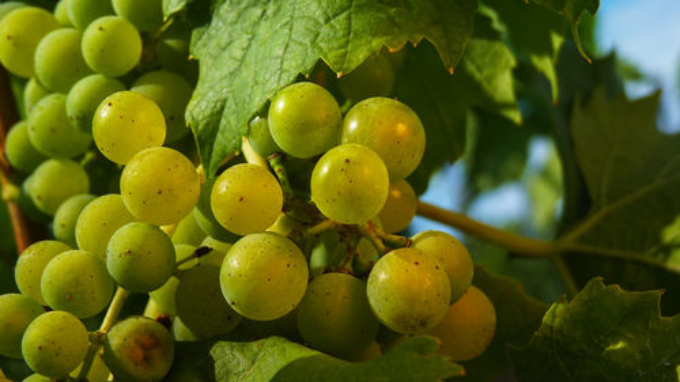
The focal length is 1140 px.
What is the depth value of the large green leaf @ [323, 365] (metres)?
Estimated at 0.194 metres.
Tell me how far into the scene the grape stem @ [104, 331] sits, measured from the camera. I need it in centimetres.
It's roughly 21.5 centimetres from the lens.
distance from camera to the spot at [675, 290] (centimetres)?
Roughly 29.0 centimetres from the viewpoint.
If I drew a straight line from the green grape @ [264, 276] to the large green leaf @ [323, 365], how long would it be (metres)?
About 0.018 metres.
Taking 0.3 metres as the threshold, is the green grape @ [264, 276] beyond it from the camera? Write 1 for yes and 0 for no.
0
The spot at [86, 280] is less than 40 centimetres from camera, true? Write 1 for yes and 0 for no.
1
